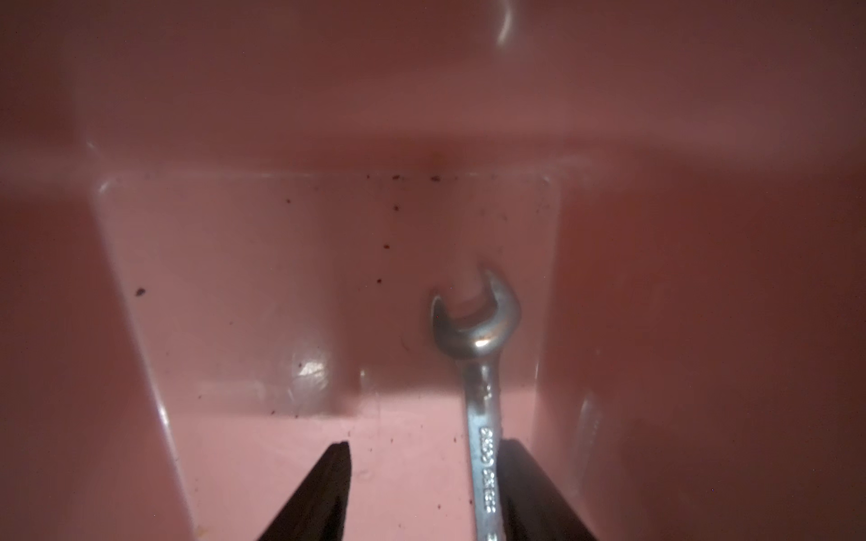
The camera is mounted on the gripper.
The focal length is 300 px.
<question>In the wrist-mounted camera's picture, how far above or below the tool's aim does the small open-end wrench appear? Measure in centimetres. A rough figure will do. Write numbers in words.</question>
<answer>Up two centimetres.</answer>
<question>Do you need to move left to be aligned with the small open-end wrench? Answer yes or no.</question>
<answer>No.</answer>
